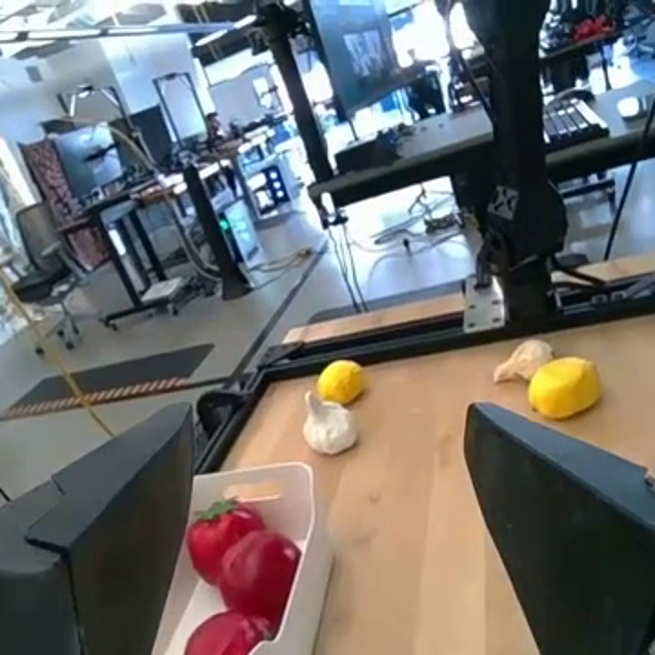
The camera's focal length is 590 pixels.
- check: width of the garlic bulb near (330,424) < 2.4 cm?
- No
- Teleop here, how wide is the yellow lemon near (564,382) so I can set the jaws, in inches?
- ~2.5 in
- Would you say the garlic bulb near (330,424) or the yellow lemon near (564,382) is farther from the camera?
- The garlic bulb
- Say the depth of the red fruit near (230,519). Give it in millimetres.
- ~489 mm
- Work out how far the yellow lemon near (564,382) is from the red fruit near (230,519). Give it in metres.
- ~0.324 m
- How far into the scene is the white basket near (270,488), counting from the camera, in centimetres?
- ~51.1 cm
